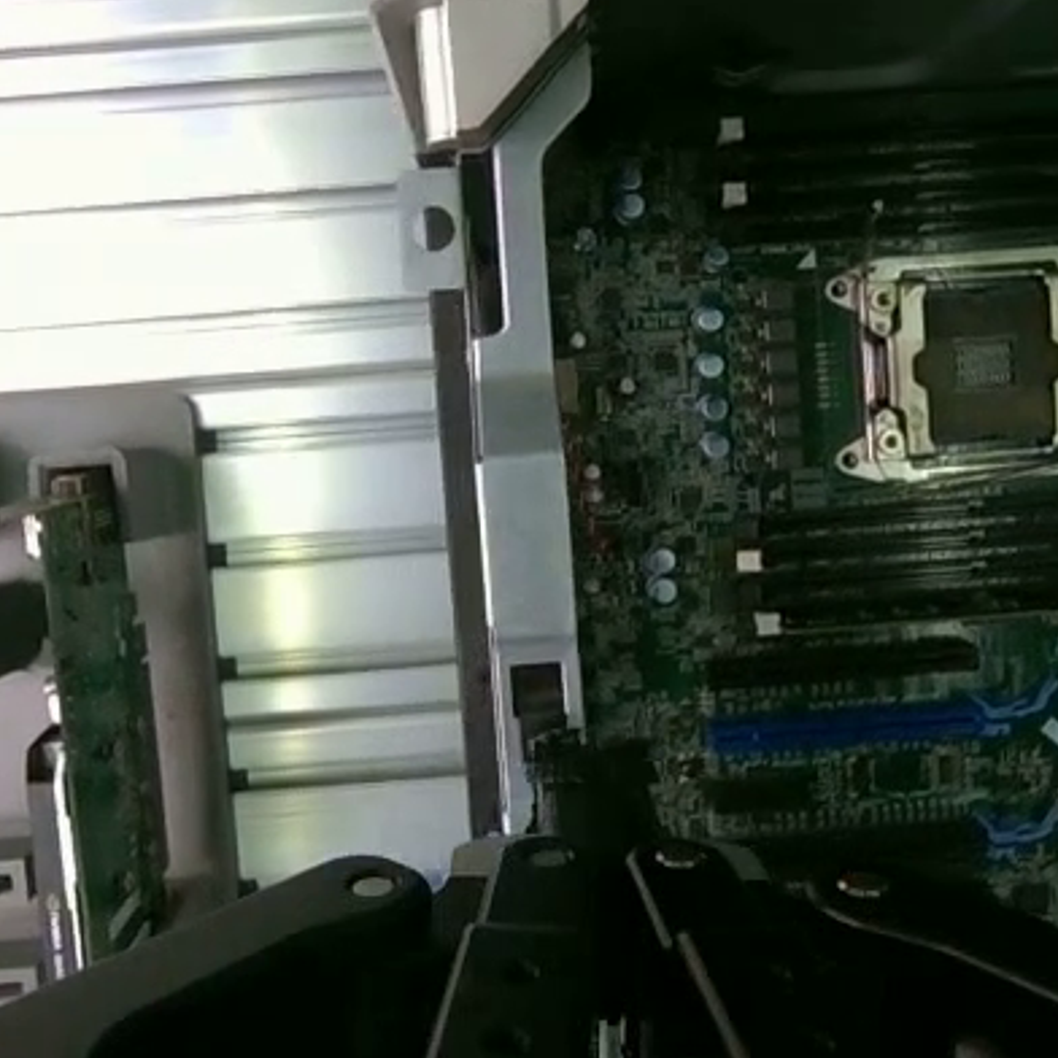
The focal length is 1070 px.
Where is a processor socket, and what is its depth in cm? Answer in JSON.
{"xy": [986, 344], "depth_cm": 35.0}
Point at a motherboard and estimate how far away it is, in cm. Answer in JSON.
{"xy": [981, 430], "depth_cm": 35.0}
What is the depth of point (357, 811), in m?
0.373
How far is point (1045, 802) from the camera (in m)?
0.357
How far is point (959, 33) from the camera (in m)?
0.307
